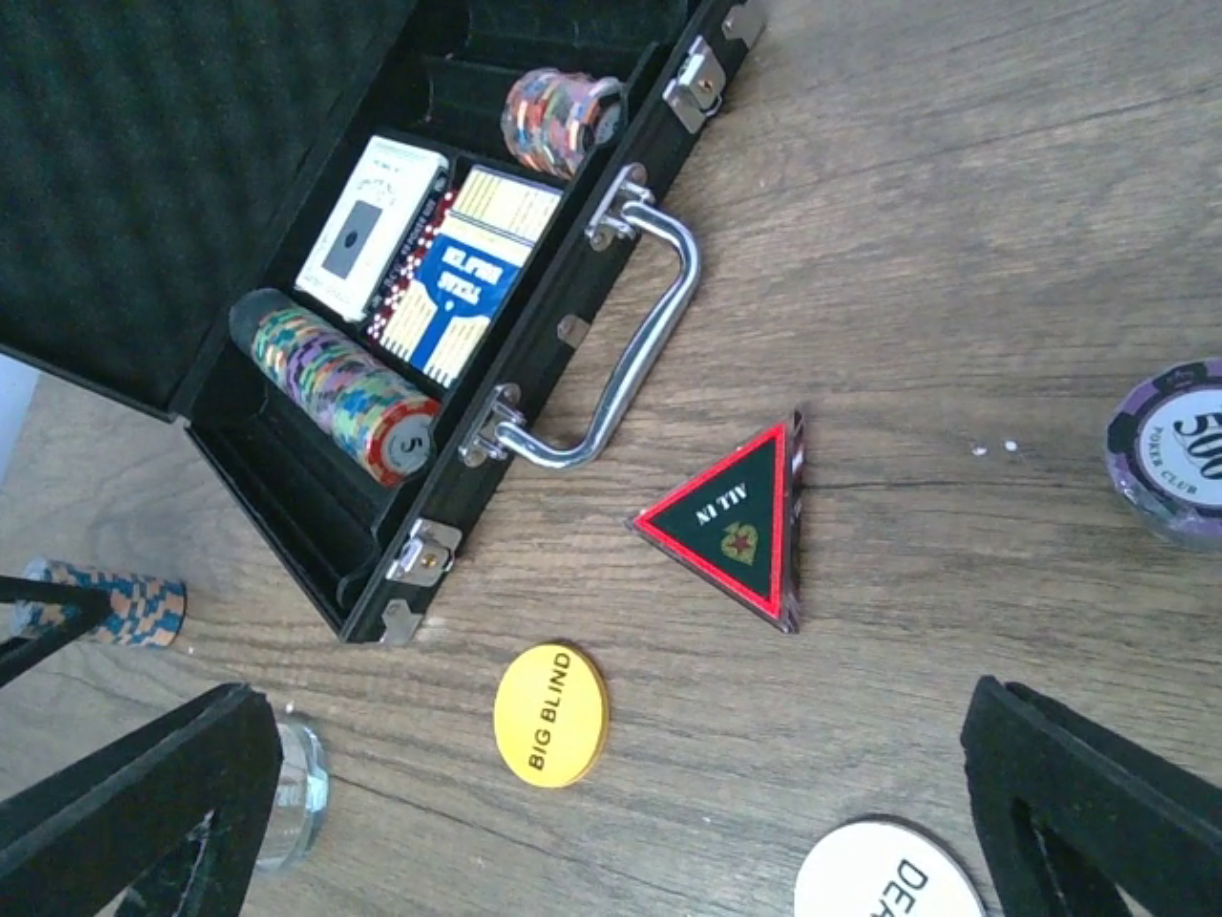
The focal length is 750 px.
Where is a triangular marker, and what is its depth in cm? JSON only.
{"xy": [736, 516], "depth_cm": 23.2}
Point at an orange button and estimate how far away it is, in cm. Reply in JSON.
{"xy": [548, 713], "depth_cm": 25.8}
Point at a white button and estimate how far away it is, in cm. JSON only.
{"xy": [888, 883], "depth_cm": 18.7}
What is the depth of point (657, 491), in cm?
26.3
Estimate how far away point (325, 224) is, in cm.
40.2
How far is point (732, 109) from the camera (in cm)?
29.5
